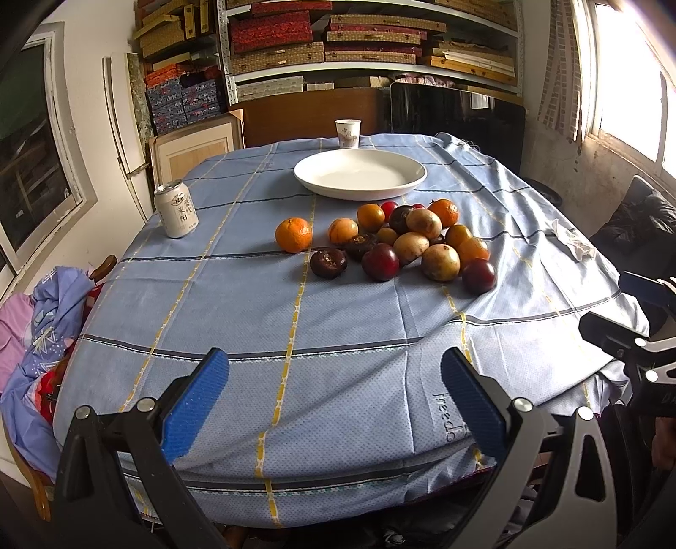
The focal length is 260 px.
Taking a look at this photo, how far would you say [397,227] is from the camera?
1.049ft

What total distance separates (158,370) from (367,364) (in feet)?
0.664

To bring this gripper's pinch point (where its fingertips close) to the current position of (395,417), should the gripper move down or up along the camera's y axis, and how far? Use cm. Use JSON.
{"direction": "down", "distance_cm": 5.9}

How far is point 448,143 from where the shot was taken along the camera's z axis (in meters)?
0.693

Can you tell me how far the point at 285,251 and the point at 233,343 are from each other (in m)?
0.152

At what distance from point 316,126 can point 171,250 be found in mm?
1277

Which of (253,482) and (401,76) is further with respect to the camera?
(401,76)

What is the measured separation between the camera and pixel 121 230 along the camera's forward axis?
1.095 metres

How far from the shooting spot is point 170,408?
63 millimetres

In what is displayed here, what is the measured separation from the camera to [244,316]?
25.4 centimetres

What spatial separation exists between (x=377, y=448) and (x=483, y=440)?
9.4 cm

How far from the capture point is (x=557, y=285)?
258mm

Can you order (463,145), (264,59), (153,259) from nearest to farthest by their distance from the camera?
(153,259) < (463,145) < (264,59)

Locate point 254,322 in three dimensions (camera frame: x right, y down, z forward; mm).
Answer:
(-78, 44, 246)

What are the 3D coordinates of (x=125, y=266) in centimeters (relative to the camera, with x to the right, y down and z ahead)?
(-35.2, -2.0, 33.3)

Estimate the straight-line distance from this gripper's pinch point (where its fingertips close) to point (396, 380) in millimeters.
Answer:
75

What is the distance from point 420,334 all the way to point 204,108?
1.741 meters

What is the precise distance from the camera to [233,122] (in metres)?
1.211

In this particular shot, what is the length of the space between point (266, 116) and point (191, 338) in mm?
1448

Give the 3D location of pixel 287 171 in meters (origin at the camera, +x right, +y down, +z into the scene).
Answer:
(-0.110, -0.248, 0.563)

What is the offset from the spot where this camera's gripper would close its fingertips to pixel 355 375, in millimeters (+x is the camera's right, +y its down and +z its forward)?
(16, 38, 55)

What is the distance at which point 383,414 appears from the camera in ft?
0.515

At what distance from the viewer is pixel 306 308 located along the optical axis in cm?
25.6

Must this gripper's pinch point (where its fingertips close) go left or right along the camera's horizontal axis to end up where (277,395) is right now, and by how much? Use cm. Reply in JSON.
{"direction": "left", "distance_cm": 4.3}

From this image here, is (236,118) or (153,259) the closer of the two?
(153,259)

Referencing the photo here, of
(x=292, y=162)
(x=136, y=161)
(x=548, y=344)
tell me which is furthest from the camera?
(x=136, y=161)

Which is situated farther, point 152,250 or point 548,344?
point 152,250
